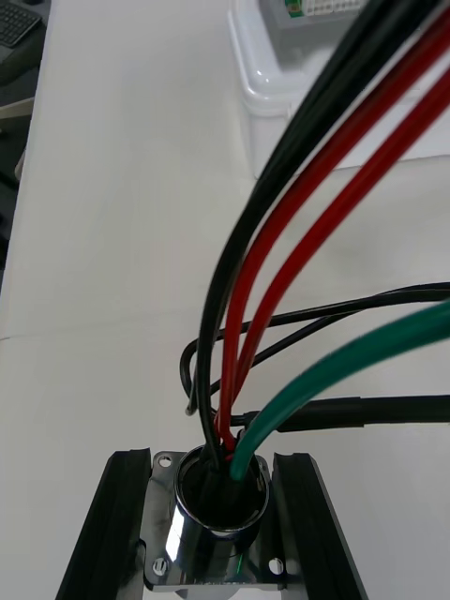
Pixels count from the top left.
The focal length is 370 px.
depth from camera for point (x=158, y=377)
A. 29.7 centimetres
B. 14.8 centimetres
A. 29.7 centimetres
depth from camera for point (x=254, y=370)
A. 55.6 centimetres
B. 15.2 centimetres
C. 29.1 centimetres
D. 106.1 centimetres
C. 29.1 centimetres
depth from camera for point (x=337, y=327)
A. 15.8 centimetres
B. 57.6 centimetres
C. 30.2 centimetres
C. 30.2 centimetres
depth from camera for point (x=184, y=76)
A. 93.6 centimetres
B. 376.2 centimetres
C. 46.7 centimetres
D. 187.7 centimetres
C. 46.7 centimetres
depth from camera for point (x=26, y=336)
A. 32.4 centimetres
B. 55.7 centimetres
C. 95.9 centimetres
A. 32.4 centimetres
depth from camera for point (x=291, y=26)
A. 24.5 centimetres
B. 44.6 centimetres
A. 24.5 centimetres
